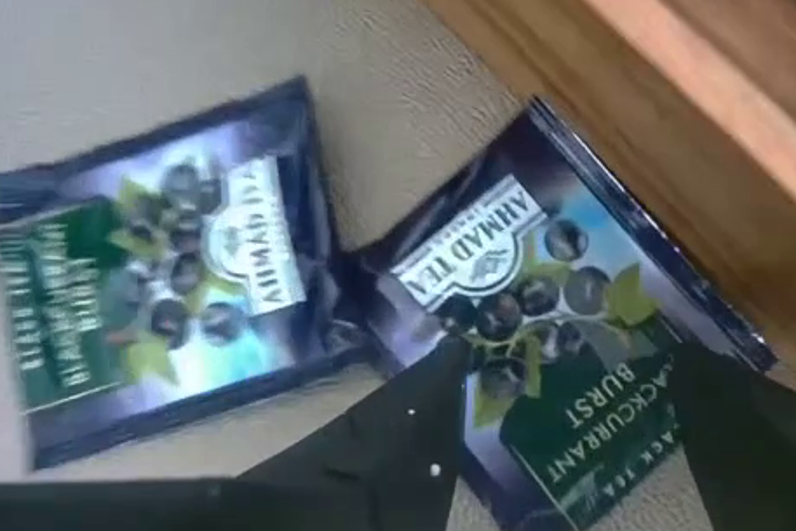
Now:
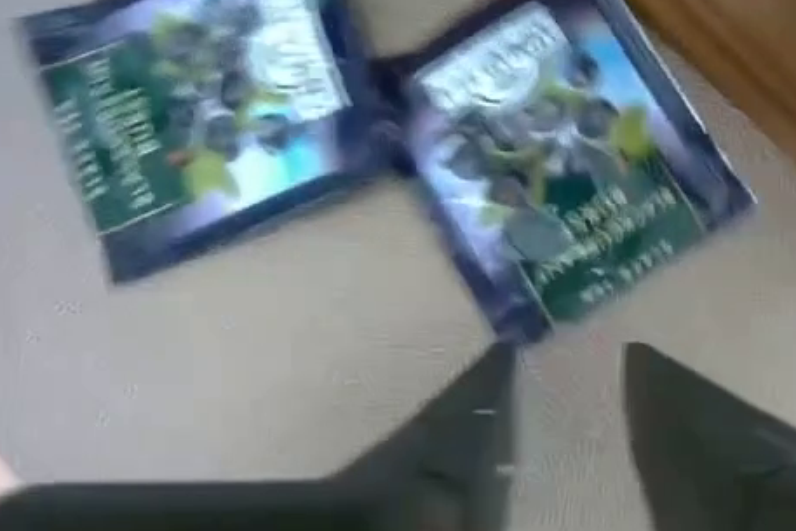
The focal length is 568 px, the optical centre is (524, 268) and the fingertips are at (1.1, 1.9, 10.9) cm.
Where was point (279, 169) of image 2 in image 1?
[225, 362]
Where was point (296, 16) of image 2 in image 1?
[262, 199]
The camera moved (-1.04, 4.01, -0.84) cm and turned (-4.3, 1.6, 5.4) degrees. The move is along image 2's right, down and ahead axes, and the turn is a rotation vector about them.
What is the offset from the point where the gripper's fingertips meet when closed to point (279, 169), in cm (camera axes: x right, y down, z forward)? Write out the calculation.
Match in image 1: (225, 362)
Lens distortion: small
With the camera's turn undone = (225, 362) rotated by (4.3, -1.6, -5.4) degrees = (216, 348)
Parallax in y = 348 - 169 = 179 px
Pixels from centre = 348 - 268 = 80 px
Depth = (focal length * move down - pixels from centre * move ahead) / parallax = (568 * 4.01 - 80 * (-0.84)) / 179 = (2277.68 - (-67.2)) / 179 = 2344.88 / 179 = 13.1 cm
Right of the camera = (x - centre x) * depth / focal length = (279 - 524) * 13.1 / 568 = -5.7 cm
Down from the camera = (y - centre y) * depth / focal length = (169 - 268) * 13.1 / 568 = -2.3 cm
From the fingertips = (right, down, depth) - fingertips = (-5.7, -2.3, 13.1) - (1.1, 1.9, 10.9) = (-6.8, -4.2, 2.2) cm
Would closing now pinch that exact spot? no
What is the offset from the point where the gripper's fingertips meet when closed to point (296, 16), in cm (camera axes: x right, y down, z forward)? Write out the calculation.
Match in image 1: (262, 199)
Lens distortion: small
With the camera's turn undone = (262, 199) rotated by (4.3, -1.6, -5.4) degrees = (232, 181)
Parallax in y = 181 - 16 = 165 px
Pixels from centre = 181 - 268 = -87 px
Depth = (focal length * move down - pixels from centre * move ahead) / parallax = (568 * 4.01 - (-87) * (-0.84)) / 165 = (2277.68 - 73.08) / 165 = 2204.6 / 165 = 13.4 cm
Right of the camera = (x - centre x) * depth / focal length = (296 - 524) * 13.4 / 568 = -5.4 cm
Down from the camera = (y - centre y) * depth / focal length = (16 - 268) * 13.4 / 568 = -5.9 cm
From the fingertips = (right, down, depth) - fingertips = (-5.4, -5.9, 13.4) - (1.1, 1.9, 10.9) = (-6.5, -7.8, 2.5) cm
Would closing now pinch that exact spot? no
